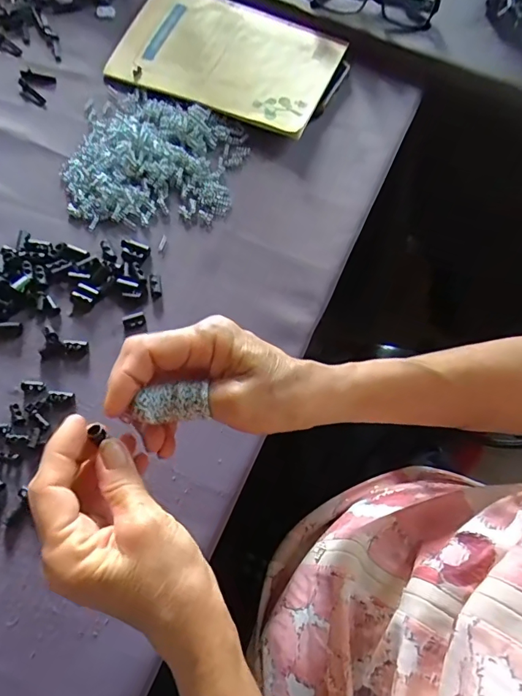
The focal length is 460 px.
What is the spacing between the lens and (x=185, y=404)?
244 mm

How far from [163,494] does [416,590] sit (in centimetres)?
17.5

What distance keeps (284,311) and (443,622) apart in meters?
0.25

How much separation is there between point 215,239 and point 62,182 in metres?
0.15

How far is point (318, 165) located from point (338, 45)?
0.15 meters

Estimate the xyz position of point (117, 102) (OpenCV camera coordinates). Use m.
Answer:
(-0.140, -0.233, 0.488)

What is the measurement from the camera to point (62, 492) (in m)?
0.21

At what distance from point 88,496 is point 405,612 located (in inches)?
7.33

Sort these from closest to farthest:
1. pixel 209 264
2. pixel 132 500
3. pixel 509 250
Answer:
pixel 132 500
pixel 209 264
pixel 509 250

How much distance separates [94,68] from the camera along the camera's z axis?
1.668ft

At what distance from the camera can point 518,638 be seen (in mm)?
189

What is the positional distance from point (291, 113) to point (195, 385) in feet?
1.10

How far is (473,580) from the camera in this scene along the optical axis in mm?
240

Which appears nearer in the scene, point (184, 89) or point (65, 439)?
point (65, 439)

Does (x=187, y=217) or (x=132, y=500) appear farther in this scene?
(x=187, y=217)

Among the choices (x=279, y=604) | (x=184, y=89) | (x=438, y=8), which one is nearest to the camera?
(x=279, y=604)

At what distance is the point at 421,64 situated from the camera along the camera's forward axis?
52.6cm

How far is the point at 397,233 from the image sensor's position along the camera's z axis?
67.6 cm

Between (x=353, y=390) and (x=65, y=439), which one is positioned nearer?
(x=65, y=439)

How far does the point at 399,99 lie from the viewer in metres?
0.52

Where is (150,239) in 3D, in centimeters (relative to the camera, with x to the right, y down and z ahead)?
(-9.6, -9.0, 41.8)

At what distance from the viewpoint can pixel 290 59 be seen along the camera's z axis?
1.650 feet

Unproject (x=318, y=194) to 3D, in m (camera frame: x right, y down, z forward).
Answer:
(0.052, -0.136, 0.451)
